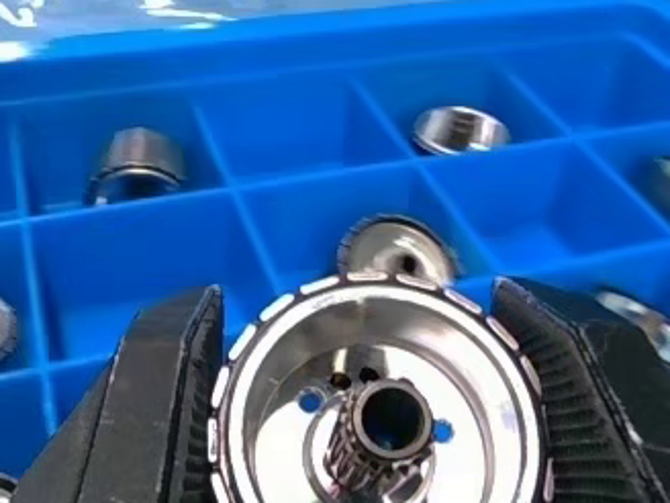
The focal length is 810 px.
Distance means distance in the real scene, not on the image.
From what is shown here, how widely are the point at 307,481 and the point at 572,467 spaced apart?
0.026 m

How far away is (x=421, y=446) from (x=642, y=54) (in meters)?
0.235

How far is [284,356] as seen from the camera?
8.7 centimetres

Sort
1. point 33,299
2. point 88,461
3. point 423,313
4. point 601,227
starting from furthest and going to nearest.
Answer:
point 601,227, point 33,299, point 423,313, point 88,461

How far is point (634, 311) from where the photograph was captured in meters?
0.198

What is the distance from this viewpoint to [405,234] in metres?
0.209

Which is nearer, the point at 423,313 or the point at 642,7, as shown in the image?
the point at 423,313

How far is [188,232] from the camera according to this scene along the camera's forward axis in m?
0.200

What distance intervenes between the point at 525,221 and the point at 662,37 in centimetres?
8.7

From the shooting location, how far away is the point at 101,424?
0.230ft

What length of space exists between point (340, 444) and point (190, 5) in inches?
13.05

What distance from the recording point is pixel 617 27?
10.91 inches

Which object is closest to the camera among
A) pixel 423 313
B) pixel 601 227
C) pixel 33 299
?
pixel 423 313

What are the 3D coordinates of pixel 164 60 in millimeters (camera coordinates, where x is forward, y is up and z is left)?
(219, 53, 47)

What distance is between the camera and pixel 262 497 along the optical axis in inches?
3.10

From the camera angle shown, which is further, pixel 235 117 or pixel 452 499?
pixel 235 117

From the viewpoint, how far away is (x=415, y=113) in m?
0.261

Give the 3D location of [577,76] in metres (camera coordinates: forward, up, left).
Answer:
(0.277, 0.059, -0.081)

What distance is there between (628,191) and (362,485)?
17.2cm

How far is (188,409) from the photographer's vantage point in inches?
2.98

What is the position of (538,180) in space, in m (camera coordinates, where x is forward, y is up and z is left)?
(0.239, 0.020, -0.059)

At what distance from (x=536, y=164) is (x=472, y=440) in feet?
0.538

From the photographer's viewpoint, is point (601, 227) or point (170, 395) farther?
point (601, 227)
